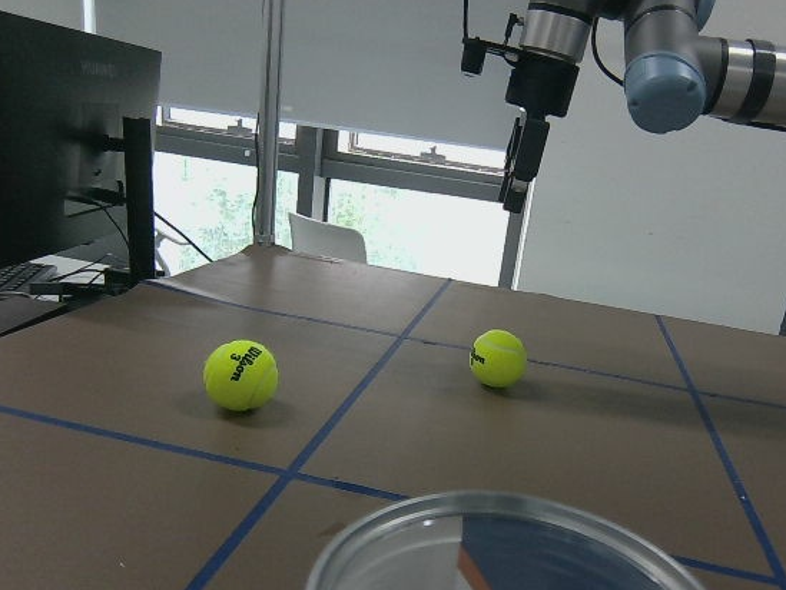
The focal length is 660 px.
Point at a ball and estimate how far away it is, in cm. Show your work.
Position in the image: (241, 370)
Edges: (205, 384), (276, 366)
Apparent size = √((276 - 205)² + (384 - 366)²) = 73 px
True size ≈ 6.7 cm
Depth = focal length · true size / apparent size = 660 · 6.7 / 73 = 60.6 cm
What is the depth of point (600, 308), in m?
1.234
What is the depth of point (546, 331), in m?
1.046
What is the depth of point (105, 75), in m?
1.017
